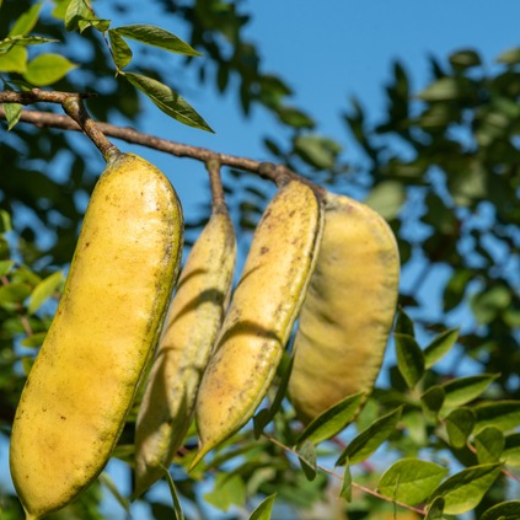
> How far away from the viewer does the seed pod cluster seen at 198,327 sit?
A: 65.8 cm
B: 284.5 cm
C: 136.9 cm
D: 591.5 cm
A
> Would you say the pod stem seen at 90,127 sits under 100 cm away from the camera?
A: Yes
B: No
A
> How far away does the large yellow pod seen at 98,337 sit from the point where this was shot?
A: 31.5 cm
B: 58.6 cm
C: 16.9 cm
B
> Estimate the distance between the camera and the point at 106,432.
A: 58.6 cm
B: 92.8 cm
A
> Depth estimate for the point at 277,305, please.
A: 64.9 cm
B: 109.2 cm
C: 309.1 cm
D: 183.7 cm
A
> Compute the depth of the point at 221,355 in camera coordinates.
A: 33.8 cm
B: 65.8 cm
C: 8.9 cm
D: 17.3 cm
B
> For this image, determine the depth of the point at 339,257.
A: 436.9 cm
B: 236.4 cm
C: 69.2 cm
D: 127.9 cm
C
